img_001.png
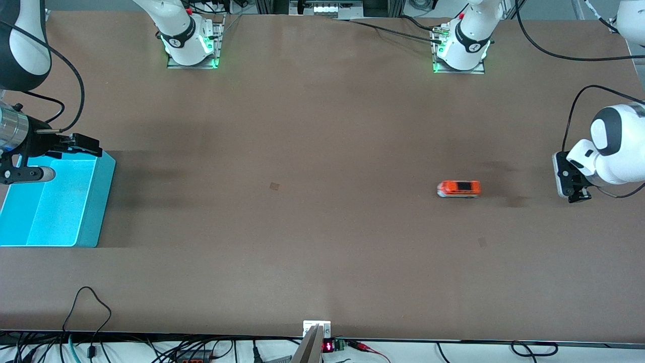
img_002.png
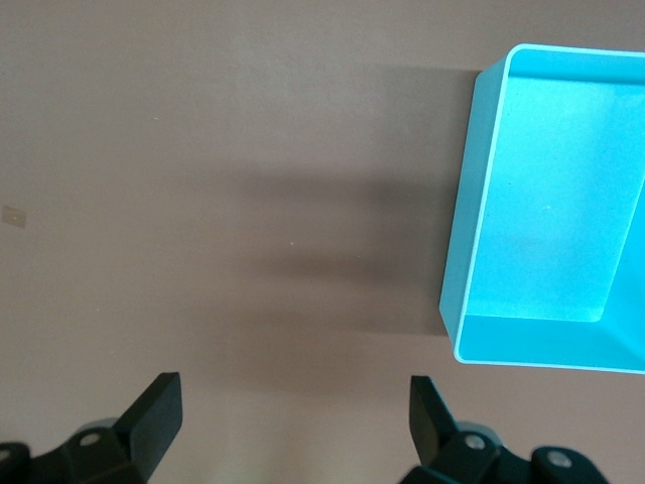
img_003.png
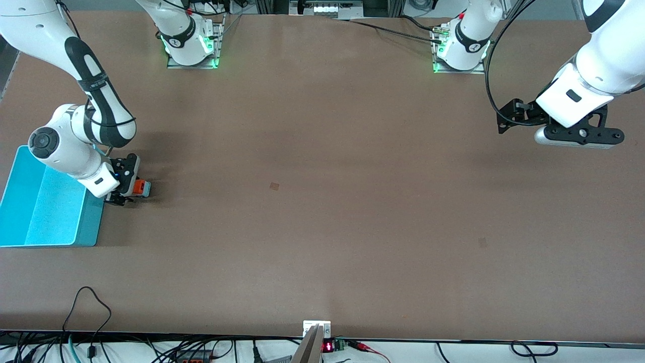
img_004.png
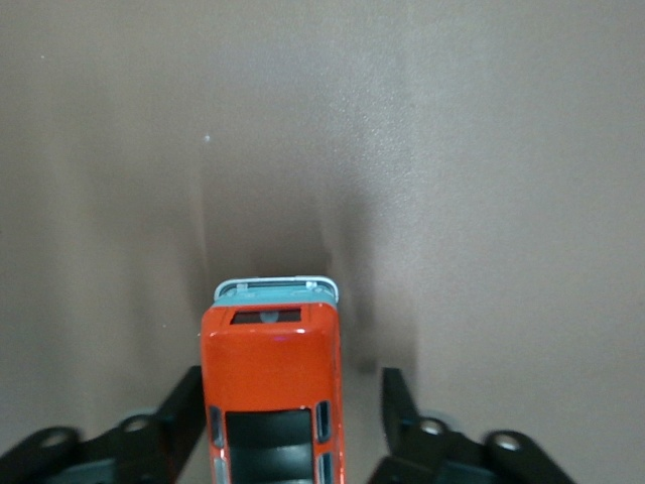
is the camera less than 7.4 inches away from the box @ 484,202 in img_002 No.
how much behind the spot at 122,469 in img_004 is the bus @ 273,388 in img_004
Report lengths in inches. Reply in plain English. 1.1 inches more distance.
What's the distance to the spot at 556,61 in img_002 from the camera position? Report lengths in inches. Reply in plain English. The spot at 556,61 in img_002 sits about 14.7 inches away.
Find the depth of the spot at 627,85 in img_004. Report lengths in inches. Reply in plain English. It's 6.3 inches away.
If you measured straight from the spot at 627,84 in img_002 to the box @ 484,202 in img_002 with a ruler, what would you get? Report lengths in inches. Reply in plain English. I'd say 9.4 inches.
